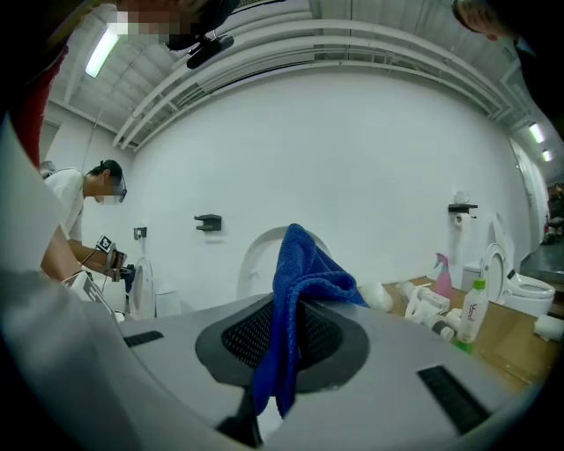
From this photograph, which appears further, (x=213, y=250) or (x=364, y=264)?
(x=213, y=250)

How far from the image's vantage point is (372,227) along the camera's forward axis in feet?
2.296

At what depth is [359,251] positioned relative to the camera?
0.699 metres

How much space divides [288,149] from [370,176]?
58.4 cm

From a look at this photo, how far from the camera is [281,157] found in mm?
864

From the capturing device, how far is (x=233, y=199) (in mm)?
898

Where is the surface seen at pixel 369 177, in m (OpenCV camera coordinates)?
(0.533, -0.312, 0.732)

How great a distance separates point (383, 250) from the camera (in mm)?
669

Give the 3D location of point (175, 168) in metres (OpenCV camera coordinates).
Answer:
(-1.186, -0.624, 1.116)

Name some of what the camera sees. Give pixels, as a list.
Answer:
- ceiling strip light [104,52]

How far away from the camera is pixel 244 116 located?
99.7 cm

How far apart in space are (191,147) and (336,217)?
5.074ft

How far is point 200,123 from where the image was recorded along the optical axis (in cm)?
113.1

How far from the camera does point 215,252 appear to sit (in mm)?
885

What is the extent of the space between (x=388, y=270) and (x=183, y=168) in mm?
1895

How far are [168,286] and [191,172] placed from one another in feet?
3.723

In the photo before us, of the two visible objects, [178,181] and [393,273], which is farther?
[178,181]

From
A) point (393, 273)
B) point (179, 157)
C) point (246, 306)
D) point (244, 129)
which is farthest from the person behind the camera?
point (179, 157)
